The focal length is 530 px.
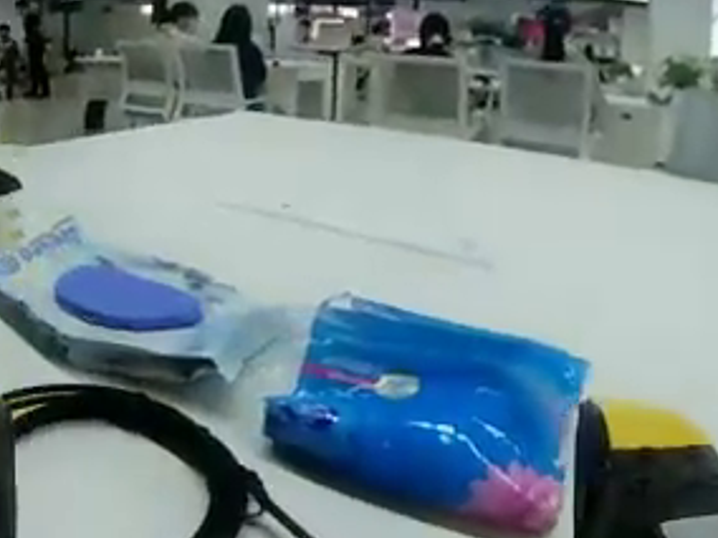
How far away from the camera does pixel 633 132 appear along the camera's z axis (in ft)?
8.759

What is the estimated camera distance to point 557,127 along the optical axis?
94.87 inches

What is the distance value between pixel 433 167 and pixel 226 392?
0.606 metres

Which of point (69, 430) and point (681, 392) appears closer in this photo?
point (69, 430)

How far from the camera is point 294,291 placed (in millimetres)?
392

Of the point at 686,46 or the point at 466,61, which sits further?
the point at 686,46

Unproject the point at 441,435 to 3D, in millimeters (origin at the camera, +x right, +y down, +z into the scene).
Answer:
(35, 69, 213)

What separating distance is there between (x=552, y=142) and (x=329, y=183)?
2077 mm

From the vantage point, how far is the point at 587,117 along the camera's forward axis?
2.332 metres

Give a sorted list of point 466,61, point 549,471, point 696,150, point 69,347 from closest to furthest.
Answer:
point 549,471 < point 69,347 < point 696,150 < point 466,61

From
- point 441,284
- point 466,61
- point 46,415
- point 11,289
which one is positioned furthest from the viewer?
point 466,61

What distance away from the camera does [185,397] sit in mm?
267

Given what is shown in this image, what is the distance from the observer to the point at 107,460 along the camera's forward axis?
21.4 centimetres

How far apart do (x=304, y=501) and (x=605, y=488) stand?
15.6 cm

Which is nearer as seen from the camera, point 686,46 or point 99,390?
point 99,390

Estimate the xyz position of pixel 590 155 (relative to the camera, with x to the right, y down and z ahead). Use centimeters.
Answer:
(116.9, -51.8, 246.3)

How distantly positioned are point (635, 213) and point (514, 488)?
1.849 ft

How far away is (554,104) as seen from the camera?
236.9 centimetres

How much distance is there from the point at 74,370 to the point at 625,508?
0.918 feet

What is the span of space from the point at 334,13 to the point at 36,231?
3.837 meters

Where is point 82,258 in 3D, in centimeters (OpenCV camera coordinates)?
(-20.7, -0.2, 36.7)

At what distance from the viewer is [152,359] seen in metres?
0.264

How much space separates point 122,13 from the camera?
14.857 feet
